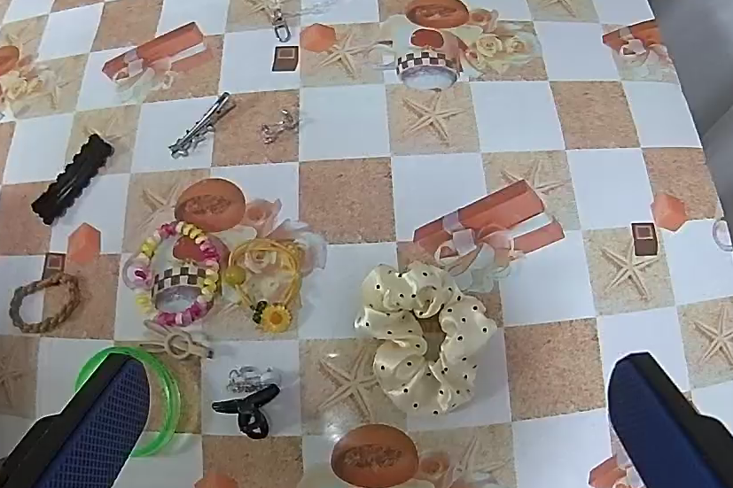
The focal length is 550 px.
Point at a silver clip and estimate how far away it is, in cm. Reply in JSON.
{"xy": [202, 125], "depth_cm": 39.7}
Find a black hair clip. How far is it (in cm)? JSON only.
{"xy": [72, 181], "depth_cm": 38.2}
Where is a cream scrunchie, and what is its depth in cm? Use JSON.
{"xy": [424, 336], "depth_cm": 33.1}
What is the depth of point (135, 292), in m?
0.354
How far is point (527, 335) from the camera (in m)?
0.343
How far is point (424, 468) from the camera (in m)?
0.311
